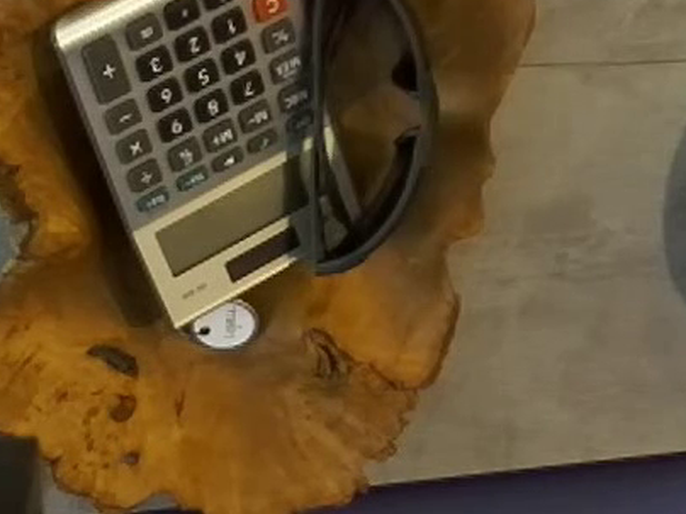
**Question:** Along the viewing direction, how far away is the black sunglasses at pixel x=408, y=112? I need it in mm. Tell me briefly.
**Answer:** About 536 mm from the camera.

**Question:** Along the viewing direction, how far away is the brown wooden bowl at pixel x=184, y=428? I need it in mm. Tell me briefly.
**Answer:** About 557 mm from the camera.

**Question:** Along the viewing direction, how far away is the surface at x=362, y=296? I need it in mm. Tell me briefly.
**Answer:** About 570 mm from the camera.

